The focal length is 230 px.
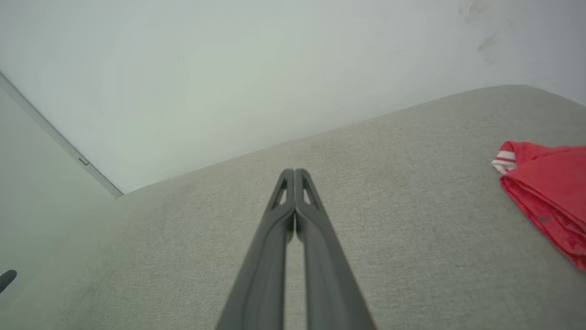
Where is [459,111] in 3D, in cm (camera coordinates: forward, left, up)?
(36.8, -28.2, 8.5)

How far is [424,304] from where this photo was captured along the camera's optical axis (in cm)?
17.8

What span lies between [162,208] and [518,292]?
54.2 centimetres

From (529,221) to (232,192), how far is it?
0.390 m

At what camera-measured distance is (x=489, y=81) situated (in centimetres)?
56.0

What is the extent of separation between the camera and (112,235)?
0.459 meters

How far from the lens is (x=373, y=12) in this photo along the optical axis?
51.3 centimetres

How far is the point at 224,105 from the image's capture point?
693 mm

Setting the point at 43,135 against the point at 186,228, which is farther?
the point at 43,135

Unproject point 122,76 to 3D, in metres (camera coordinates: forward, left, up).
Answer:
(0.677, 0.526, 0.266)

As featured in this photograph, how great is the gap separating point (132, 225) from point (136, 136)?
0.481 meters

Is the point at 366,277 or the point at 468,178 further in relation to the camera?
the point at 468,178

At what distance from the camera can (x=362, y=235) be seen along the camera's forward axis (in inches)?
9.52

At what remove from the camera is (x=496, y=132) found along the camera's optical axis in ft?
0.963

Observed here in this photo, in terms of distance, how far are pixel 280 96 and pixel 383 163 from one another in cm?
42.0

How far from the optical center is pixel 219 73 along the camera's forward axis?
638 mm

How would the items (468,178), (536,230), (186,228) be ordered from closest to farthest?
1. (536,230)
2. (468,178)
3. (186,228)

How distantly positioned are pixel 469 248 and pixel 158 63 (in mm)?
798

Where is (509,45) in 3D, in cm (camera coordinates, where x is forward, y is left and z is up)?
(50.9, -52.6, 28.1)

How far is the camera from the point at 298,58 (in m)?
0.591

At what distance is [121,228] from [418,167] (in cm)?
58.1

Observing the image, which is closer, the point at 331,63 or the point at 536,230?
the point at 536,230

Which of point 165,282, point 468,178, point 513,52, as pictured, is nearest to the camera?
point 468,178
